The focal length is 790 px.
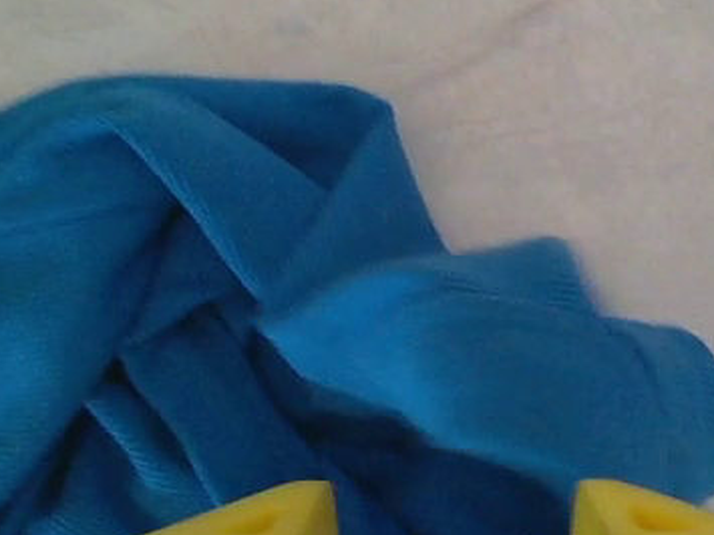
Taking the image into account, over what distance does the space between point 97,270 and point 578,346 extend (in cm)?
10.8

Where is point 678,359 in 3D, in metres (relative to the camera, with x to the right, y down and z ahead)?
(0.067, 0.019, 0.160)

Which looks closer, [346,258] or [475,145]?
[346,258]

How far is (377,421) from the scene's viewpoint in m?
0.189

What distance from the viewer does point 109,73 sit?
0.233m

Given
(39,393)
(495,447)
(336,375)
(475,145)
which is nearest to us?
(495,447)

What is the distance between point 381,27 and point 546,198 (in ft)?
0.223

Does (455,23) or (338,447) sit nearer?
(338,447)

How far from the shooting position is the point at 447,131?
21.8 centimetres

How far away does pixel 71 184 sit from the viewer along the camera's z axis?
0.183m

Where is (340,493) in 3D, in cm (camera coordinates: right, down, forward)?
(-0.3, 5.1, 18.3)

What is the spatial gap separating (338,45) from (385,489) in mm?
122

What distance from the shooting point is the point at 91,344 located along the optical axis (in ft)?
0.612

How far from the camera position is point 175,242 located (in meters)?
0.193

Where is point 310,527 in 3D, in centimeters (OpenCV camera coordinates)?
(-0.4, 2.6, 8.2)

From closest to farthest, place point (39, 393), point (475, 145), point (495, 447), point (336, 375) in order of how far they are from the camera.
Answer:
point (495, 447), point (336, 375), point (39, 393), point (475, 145)

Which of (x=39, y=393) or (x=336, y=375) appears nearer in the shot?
(x=336, y=375)

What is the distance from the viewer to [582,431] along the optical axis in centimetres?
14.3

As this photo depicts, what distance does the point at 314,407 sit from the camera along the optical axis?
0.630ft

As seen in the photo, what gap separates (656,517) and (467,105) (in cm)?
15.7

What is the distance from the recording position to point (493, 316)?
0.145m

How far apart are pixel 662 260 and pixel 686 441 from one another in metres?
0.067

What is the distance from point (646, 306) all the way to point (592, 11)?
85 mm
